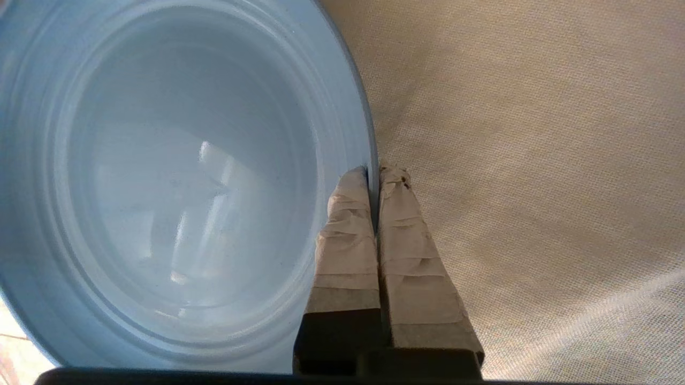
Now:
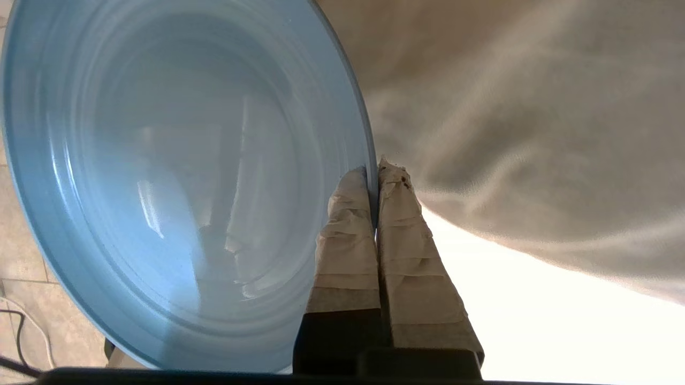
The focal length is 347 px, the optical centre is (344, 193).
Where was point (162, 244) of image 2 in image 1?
out of view
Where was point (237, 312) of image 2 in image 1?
out of view
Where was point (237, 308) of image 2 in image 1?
out of view
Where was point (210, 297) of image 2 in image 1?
out of view
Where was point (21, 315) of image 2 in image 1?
out of view
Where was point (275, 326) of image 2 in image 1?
out of view
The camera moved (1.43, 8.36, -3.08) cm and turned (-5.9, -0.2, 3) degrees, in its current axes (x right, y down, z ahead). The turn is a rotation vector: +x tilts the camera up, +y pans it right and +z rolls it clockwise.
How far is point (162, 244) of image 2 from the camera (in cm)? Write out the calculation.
Match in image 1: out of view, so can't triangulate
Depth ≈ 20.3 cm
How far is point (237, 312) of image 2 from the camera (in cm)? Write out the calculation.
Match in image 1: out of view, so can't triangulate
Depth ≈ 19.5 cm
